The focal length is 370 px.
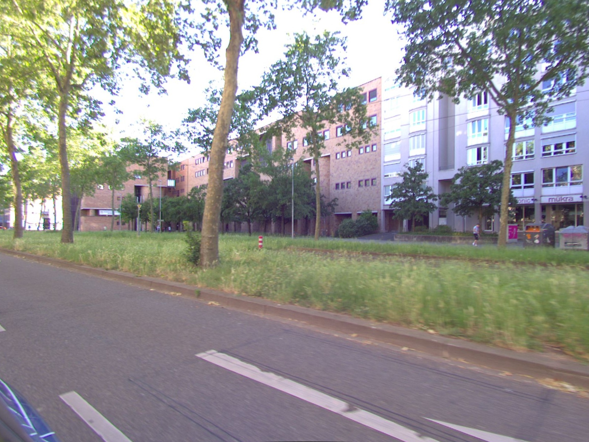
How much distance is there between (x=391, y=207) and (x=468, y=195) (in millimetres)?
16387

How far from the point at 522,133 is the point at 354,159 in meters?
21.8

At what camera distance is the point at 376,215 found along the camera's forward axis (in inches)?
2057

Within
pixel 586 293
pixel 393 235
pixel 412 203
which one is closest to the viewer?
pixel 586 293

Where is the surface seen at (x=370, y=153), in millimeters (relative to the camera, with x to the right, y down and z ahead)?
(10113, -8734, 48237)

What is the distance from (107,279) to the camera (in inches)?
405

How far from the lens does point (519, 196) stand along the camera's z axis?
33.2 metres

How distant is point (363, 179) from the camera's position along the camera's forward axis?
4936 centimetres

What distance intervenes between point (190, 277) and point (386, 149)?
41.4m

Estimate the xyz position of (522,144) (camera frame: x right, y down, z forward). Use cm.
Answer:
(2183, -710, 3423)

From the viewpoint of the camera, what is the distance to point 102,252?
43.9ft

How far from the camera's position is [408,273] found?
287 inches

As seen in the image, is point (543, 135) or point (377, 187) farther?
point (377, 187)

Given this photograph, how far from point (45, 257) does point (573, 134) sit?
37256mm

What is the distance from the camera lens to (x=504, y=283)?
5920 mm

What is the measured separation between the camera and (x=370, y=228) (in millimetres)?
45354

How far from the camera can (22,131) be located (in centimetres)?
3035

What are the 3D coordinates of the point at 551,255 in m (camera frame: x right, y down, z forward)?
(9.00, 1.18, 12.50)

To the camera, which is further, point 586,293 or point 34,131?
point 34,131

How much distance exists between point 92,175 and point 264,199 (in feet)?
72.2

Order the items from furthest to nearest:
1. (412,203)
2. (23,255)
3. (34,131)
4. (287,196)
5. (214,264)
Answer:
(287,196), (412,203), (34,131), (23,255), (214,264)

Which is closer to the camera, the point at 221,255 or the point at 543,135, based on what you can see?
the point at 221,255

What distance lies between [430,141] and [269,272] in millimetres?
37093
